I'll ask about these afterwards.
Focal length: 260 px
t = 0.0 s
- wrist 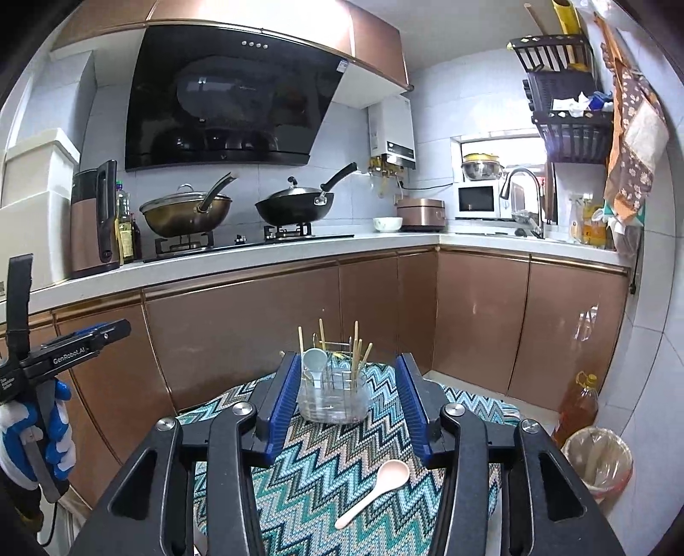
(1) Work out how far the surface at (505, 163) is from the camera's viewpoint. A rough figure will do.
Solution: about 1317 millimeters
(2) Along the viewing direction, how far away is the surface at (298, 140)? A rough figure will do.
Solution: about 1088 millimeters
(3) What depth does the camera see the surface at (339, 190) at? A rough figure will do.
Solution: about 1455 millimeters
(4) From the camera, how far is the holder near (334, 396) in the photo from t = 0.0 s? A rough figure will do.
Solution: about 463 millimeters
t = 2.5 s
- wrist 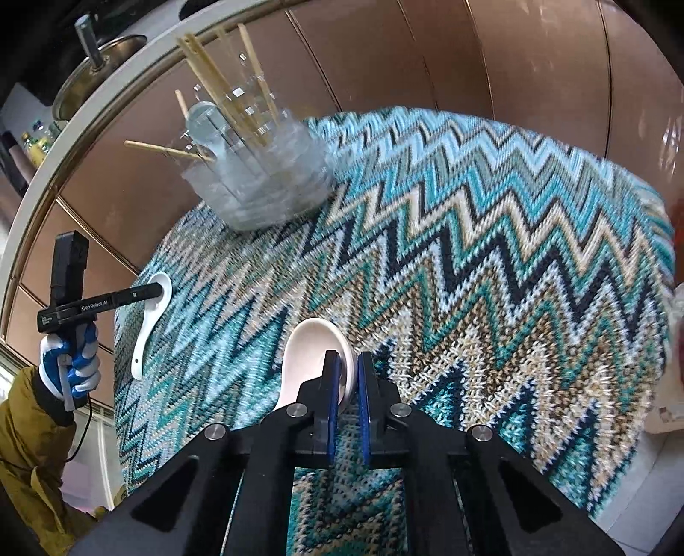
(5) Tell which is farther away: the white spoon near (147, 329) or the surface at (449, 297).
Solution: the white spoon near (147, 329)
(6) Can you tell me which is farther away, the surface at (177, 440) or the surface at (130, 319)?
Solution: the surface at (130, 319)
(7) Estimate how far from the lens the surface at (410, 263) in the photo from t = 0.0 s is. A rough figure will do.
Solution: about 1051 millimeters
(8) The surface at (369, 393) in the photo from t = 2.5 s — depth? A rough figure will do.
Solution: about 90 millimeters
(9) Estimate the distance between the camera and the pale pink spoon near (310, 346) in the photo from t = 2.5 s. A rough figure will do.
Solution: about 136 millimeters
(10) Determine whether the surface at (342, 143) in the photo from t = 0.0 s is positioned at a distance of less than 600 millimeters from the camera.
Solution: no
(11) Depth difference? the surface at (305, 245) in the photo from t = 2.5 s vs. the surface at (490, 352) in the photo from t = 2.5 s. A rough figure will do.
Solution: about 104 millimeters
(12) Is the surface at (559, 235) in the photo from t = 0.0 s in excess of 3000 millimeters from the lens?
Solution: no
